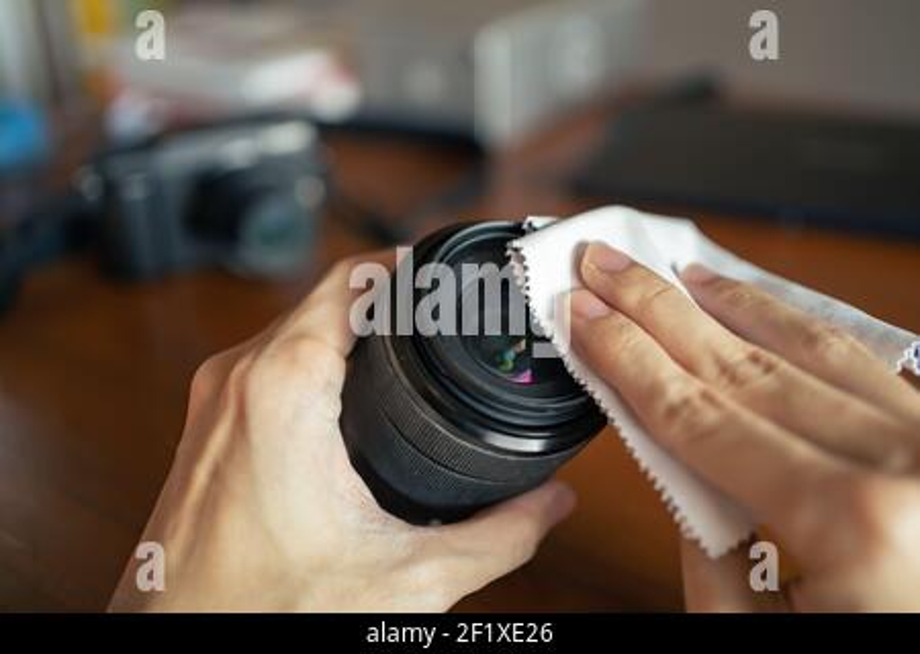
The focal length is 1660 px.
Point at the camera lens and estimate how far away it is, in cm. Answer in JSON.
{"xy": [458, 387], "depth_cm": 50.7}
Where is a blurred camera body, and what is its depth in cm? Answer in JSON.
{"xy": [209, 201], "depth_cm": 76.5}
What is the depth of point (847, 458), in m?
0.457
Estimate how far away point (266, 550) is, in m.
0.505
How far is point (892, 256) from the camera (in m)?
0.770
